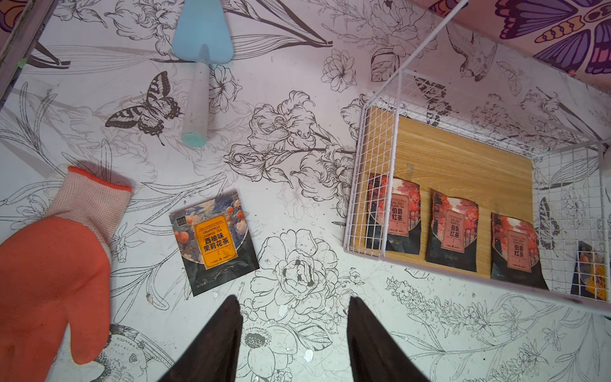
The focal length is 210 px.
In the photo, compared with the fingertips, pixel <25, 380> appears lower.
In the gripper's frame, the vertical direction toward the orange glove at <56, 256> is down.
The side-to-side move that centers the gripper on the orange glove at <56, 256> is 24 cm left.
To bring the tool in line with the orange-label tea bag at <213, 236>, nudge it left.
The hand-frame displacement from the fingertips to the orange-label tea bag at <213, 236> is 9 cm left, 7 cm down and 13 cm forward.
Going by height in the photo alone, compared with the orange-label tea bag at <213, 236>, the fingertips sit lower.
